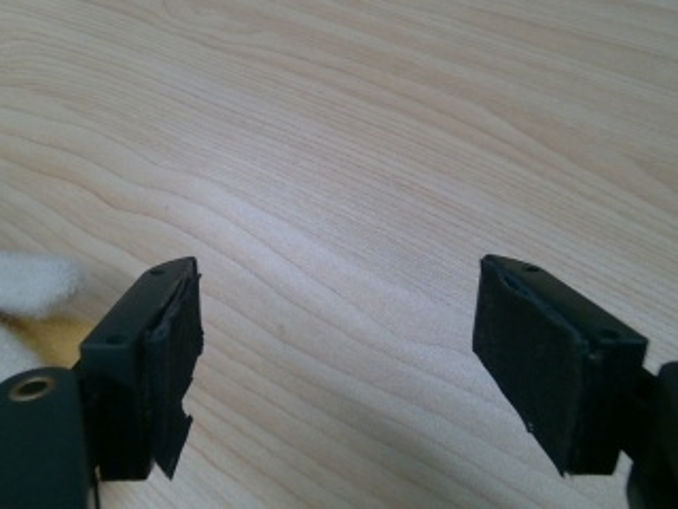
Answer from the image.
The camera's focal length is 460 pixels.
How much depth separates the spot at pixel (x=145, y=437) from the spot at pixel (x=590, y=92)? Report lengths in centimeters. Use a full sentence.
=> Relative to the spot at pixel (x=145, y=437), the spot at pixel (x=590, y=92) is further back by 14.9 centimeters.
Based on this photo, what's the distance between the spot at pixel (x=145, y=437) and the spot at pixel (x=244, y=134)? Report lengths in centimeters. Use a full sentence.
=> The distance of the spot at pixel (x=145, y=437) from the spot at pixel (x=244, y=134) is about 16.7 centimeters.
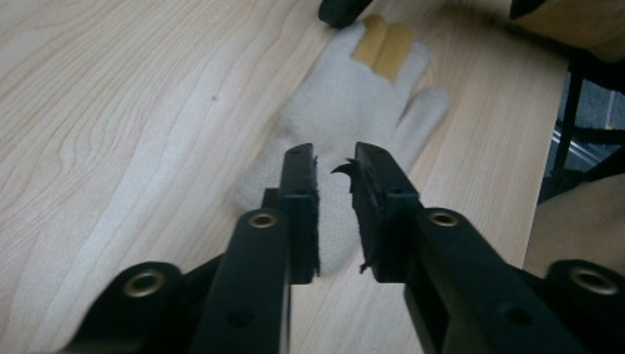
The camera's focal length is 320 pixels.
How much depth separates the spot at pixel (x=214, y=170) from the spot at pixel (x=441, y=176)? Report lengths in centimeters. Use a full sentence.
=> Relative to the spot at pixel (x=214, y=170), the spot at pixel (x=441, y=176) is further back by 3.1 centimeters.
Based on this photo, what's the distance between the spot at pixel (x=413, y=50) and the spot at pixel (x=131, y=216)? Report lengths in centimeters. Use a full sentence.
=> The distance of the spot at pixel (x=413, y=50) from the spot at pixel (x=131, y=216) is about 22.9 centimeters.
